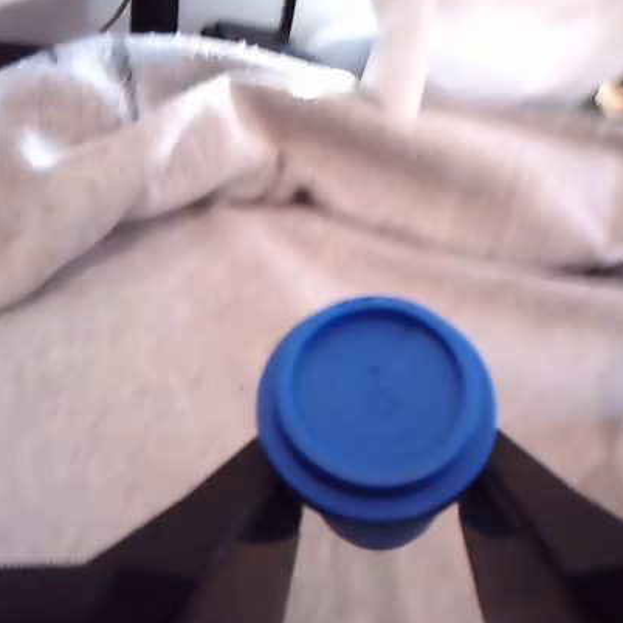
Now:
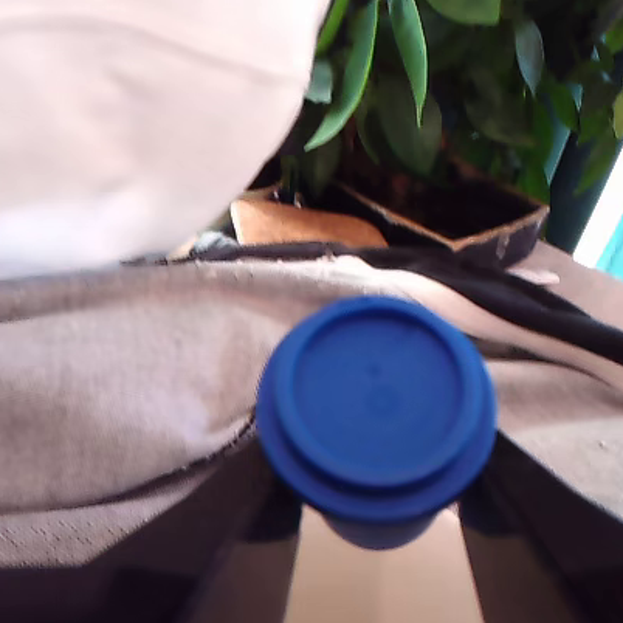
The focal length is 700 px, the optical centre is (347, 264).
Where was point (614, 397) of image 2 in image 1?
out of view
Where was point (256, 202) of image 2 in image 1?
[620, 90]
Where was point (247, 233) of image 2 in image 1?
[617, 111]
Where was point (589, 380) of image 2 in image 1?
out of view
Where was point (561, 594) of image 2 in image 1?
on the gripper
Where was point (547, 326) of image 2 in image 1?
out of view
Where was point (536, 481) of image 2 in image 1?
on the gripper
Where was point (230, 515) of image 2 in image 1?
on the gripper
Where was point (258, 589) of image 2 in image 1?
on the gripper
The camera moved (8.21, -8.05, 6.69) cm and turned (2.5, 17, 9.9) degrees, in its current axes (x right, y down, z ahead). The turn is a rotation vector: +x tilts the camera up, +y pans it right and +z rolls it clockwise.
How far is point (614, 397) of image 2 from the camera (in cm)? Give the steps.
In image 1: out of view, so can't triangulate
Depth ≈ 38.5 cm
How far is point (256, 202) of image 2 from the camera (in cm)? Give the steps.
In image 1: (620, 90)
Lens distortion: small
Without the rotation = (620, 90) rotated by (-2.5, -17, -9.9) degrees = (371, 108)
Shift in x = 371 - 256 = 115 px
Pixels from centre = 371 - 347 = 24 px
Depth = (focal length * move right - pixels from centre * move ahead) / shift = (700 * 8.21 - 24 * 6.69) / 115 = (5747 - 160.56) / 115 = 5586.44 / 115 = 48.6 cm
